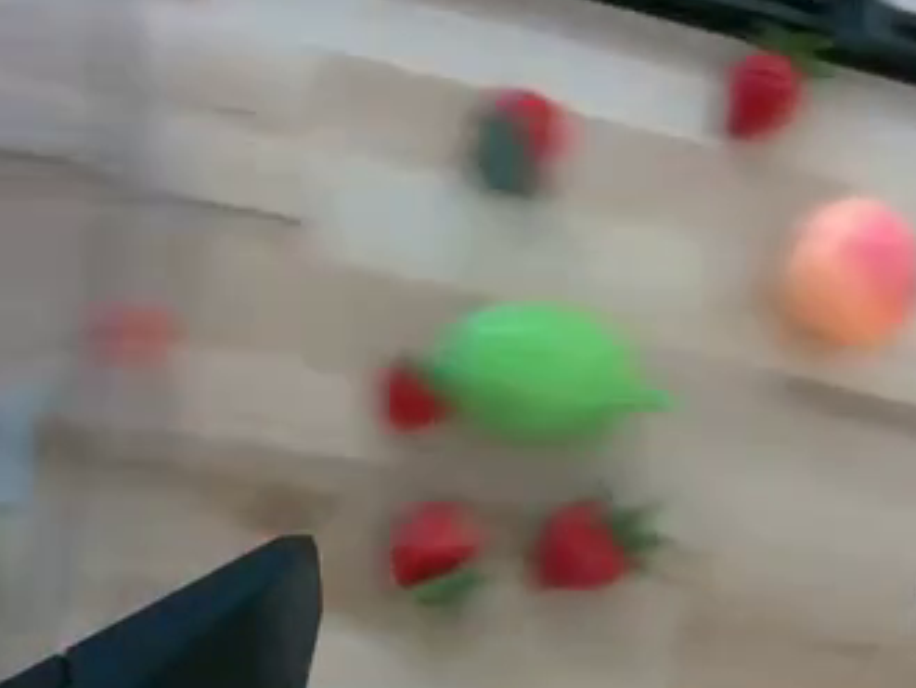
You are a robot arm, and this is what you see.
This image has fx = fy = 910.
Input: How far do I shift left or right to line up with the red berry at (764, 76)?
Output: 6.8 cm to the right.
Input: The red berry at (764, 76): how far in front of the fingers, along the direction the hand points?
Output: About 28.6 cm.
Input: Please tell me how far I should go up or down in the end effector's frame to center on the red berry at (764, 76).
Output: 5.8 cm up.
